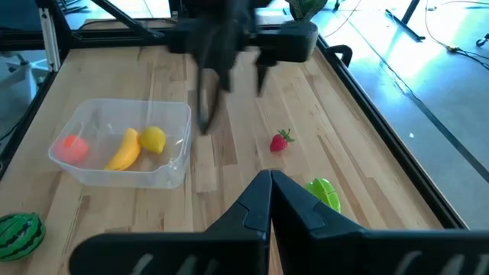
Operator: In the horizontal range covered by the strawberry @ (280, 140) and the lemon, is the strawberry @ (280, 140) at the right or left end?
a) left
b) right
Robot: b
Operator: Moving the lemon only sideways to close the gap with the strawberry @ (280, 140), does it go left or right?
a) left
b) right
Robot: b
